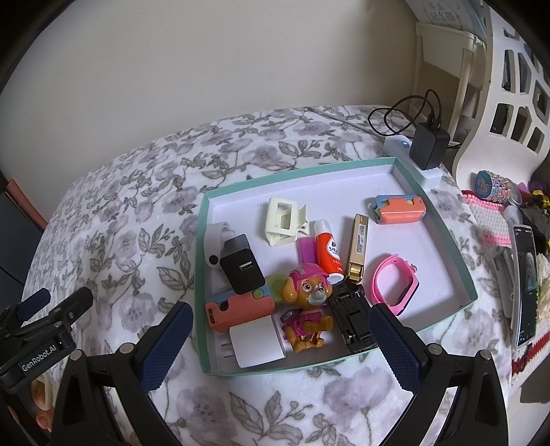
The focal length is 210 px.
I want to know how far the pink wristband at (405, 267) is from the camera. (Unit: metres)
0.199 metres, roughly.
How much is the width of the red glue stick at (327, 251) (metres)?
Just about 0.022 metres.
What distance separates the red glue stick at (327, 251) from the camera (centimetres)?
21.0 centimetres or so.
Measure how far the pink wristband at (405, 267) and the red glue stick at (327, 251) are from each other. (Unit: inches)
roughly 3.6 inches
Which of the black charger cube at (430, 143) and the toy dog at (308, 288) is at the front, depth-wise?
Looks like the toy dog.
